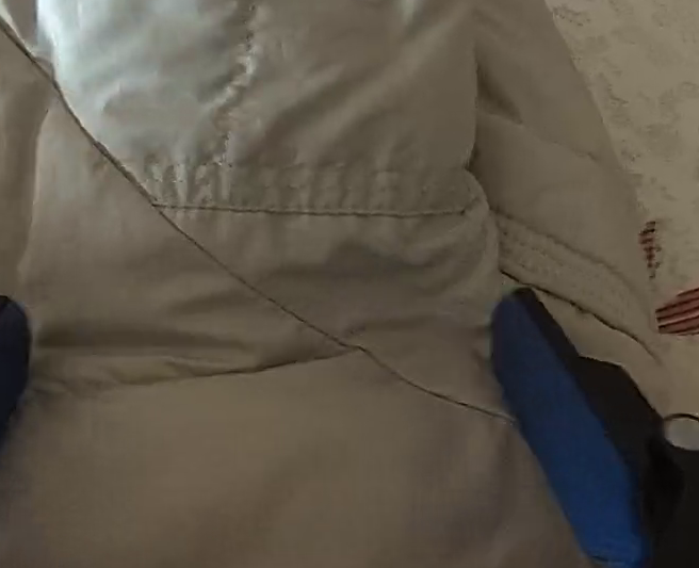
pixel (102, 487) distance to camera: 0.098 m
pixel (234, 361) to pixel (265, 138) dist: 0.037 m
nearer the camera, pixel (265, 138) or pixel (518, 76): Pixel (265, 138)
depth reading for pixel (214, 197): 0.104 m
estimated depth of pixel (277, 368): 0.111 m
